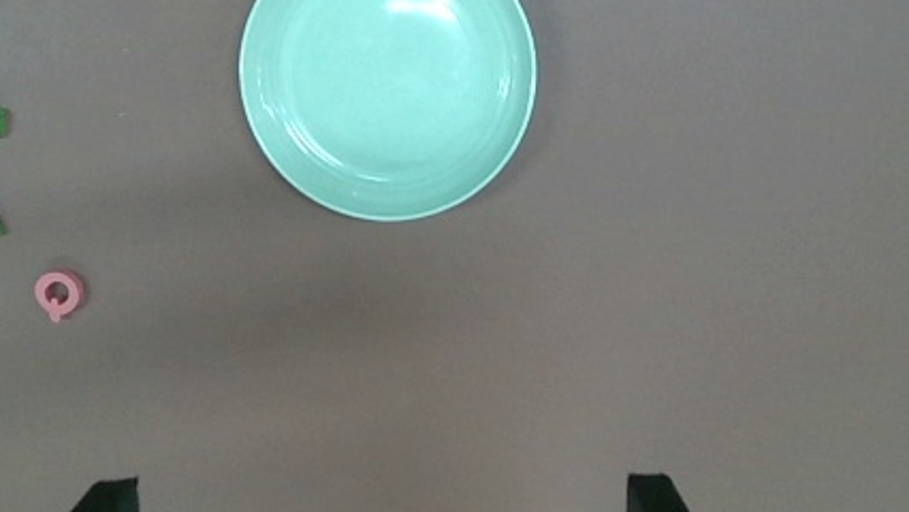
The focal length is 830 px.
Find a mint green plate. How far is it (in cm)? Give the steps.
Pixel: (387, 60)
Edge pixels: (240, 72), (534, 72)
Apparent size = 534 - 240 = 294 px
Real size ≈ 19.7 cm
Distance = focal length × real size / apparent size = 830 × 19.7 / 294 = 55.6 cm
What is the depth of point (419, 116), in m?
0.576
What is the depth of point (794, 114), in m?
0.575
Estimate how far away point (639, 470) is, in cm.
63.1
